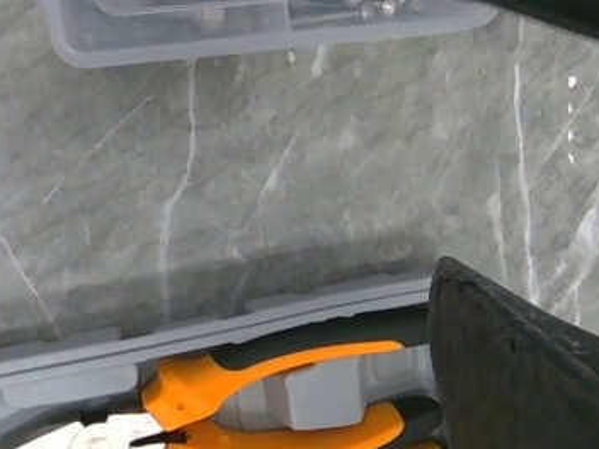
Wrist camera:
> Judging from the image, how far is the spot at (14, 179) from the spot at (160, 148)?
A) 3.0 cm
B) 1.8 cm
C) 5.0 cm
C
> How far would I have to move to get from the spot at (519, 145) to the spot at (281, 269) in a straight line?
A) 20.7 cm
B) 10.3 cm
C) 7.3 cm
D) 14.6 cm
B
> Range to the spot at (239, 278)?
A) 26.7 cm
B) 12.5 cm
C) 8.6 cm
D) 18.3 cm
A
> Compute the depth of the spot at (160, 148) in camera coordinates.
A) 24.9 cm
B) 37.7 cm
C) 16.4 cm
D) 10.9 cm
A
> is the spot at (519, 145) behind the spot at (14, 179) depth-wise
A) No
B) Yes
B
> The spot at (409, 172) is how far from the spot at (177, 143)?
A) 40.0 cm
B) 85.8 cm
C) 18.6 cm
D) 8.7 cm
D
